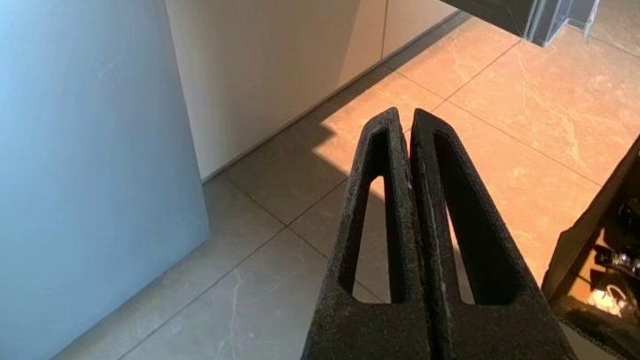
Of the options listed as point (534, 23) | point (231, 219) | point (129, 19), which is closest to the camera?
point (534, 23)

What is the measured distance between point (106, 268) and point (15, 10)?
49.7cm

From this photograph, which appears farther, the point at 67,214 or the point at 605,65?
the point at 605,65

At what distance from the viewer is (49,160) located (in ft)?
2.683

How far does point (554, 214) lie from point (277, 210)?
0.633m

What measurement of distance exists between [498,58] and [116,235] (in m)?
1.190

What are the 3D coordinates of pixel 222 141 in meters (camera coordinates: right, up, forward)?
(-0.197, 0.080, 1.182)

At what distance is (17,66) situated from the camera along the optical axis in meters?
0.710

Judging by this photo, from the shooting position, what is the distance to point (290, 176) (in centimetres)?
135.2

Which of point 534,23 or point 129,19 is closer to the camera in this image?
point 534,23

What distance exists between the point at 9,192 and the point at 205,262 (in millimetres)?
470

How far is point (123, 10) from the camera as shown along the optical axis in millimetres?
772

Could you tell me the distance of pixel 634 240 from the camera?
1.178m

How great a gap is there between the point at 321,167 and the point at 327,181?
0.046m

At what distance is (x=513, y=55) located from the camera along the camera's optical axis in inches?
66.10

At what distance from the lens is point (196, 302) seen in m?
1.145

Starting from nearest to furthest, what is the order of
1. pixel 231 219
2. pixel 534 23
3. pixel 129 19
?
pixel 534 23
pixel 129 19
pixel 231 219

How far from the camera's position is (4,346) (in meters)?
0.944

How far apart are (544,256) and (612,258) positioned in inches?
5.33

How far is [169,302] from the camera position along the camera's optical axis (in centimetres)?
114.5

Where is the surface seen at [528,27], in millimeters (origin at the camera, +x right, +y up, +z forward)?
(142, 104, 380)

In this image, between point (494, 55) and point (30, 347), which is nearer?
point (30, 347)

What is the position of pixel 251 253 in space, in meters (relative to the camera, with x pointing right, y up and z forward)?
(-0.140, -0.152, 1.216)
